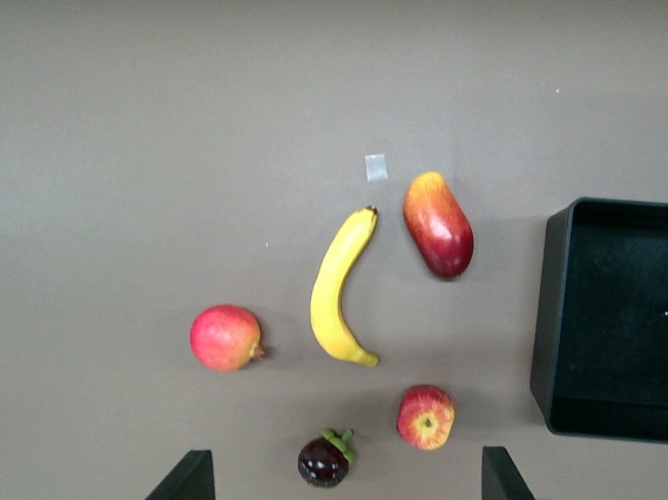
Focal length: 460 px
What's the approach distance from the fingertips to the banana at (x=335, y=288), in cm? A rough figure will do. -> 36
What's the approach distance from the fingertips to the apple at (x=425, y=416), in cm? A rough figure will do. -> 33
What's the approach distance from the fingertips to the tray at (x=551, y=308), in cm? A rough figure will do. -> 32
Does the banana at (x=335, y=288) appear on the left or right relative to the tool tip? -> left
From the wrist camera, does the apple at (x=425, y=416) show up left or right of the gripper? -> right
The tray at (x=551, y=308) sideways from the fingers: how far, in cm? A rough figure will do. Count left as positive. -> -19
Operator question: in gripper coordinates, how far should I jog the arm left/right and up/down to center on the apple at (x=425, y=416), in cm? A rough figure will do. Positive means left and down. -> -6, 11
